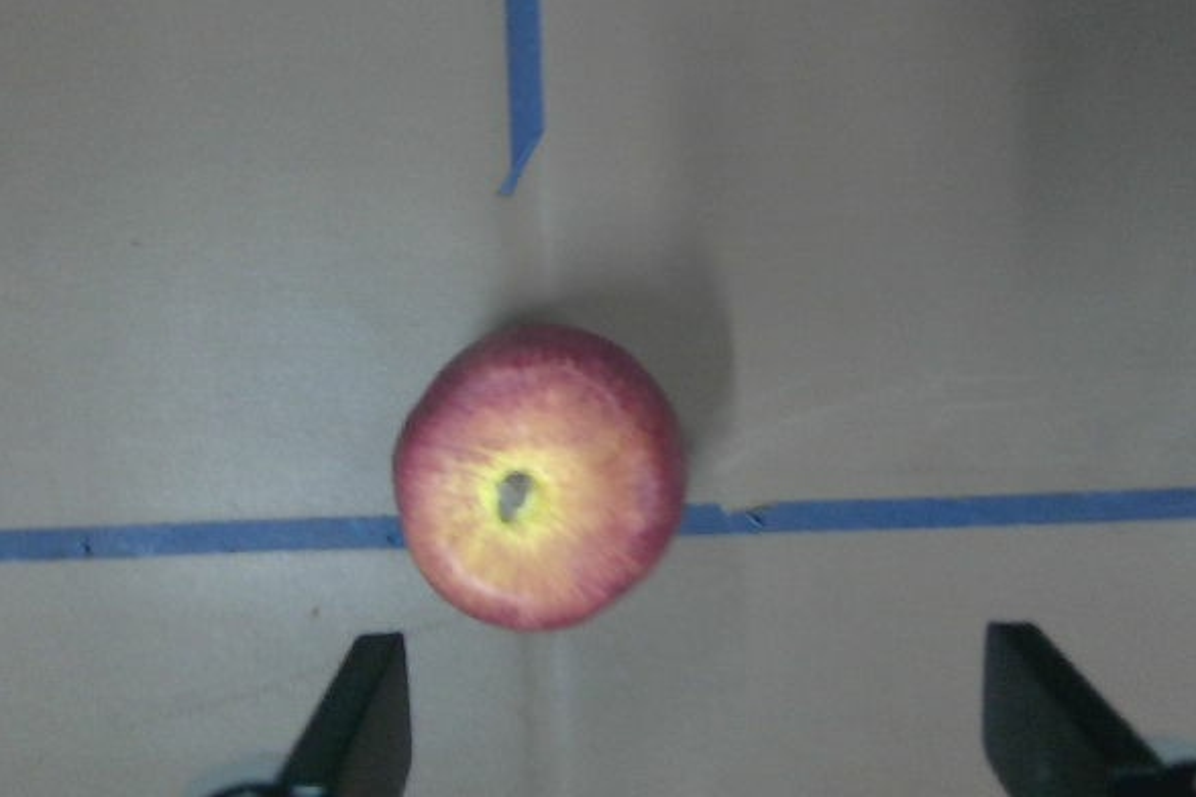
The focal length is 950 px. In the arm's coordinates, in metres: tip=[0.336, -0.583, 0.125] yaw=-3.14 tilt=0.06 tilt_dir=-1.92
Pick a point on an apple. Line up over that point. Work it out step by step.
Apple: at (540, 480)
Going straight down, the gripper lands at: (663, 530)
Error right in the image ≈ -0.029 m
Error up in the image ≈ 0.014 m
Image right, in the arm's axes = (cos(yaw), sin(yaw)) = (cos(-3.14), sin(-3.14)) = (-1.000, -0.002)
Image up, in the arm's axes = (-sin(yaw), cos(yaw)) = (0.002, -1.000)
Move = error right × image right + error up × image up = -0.029 × (-1.000, -0.002) + 0.014 × (0.002, -1.000) = (0.029, -0.014) m
Target = tip + move = (0.336, -0.583) + (0.029, -0.014) = (0.365, -0.597) m
Distance to move = √(0.029² + (-0.014)²) = 0.032 m
Lined up already (within 0.02 m)? 0.032 ≥ 0.02, so no
